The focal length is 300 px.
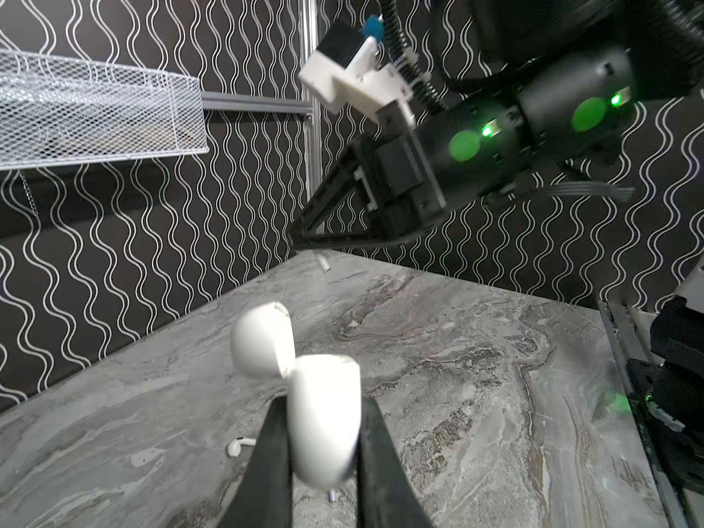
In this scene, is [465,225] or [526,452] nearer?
[526,452]

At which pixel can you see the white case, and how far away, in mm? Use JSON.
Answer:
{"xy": [325, 412], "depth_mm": 74}

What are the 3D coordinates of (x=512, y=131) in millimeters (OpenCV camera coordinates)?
(86, -67, 163)

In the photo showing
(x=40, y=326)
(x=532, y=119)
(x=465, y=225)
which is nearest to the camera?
(x=532, y=119)

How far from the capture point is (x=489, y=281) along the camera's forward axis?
2.573 feet

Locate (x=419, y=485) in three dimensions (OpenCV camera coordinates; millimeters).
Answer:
(70, 218, 331)

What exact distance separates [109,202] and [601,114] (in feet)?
2.078

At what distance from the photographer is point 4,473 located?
31.3 centimetres

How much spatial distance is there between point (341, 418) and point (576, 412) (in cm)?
47.5

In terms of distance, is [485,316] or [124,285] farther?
[485,316]

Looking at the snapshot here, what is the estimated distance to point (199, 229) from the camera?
631 millimetres

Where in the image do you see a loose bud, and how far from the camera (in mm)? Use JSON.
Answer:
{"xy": [236, 444], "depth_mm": 350}

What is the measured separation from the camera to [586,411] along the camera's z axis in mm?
423

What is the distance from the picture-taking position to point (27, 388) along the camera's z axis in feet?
1.392

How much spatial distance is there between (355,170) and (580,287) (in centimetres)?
71.0

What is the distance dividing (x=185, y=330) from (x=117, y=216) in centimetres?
22.8

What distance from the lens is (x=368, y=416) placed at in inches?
3.28

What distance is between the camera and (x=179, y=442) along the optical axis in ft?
1.170

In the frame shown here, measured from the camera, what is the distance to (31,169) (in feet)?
1.256
